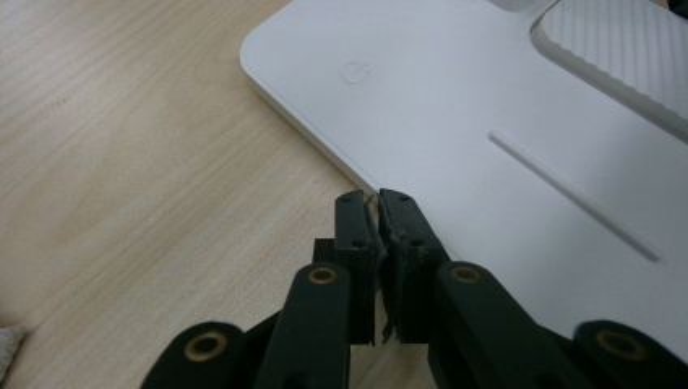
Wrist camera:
**Question:** which is nearer, point 198,166 or point 584,307
**Answer:** point 584,307

**Question:** Guess how far point 685,170 is from the lens. In centimeters, please.
**Answer:** roughly 8.9 centimeters

**Question:** Which is closest to the camera between point 279,17 and point 236,271?
**Answer:** point 236,271

**Question:** how far away is point 430,54 from the camera in this shot
In centimeters, please.
**Answer:** roughly 12.1 centimeters

**Question:** Please determine how far apart point 584,307 and point 236,271 are. In centimeters, please.
**Answer:** roughly 9.4 centimeters

**Question:** How far is point 67,106 from me, looking through this camera (centimeters)?
**Answer:** roughly 14.0 centimeters

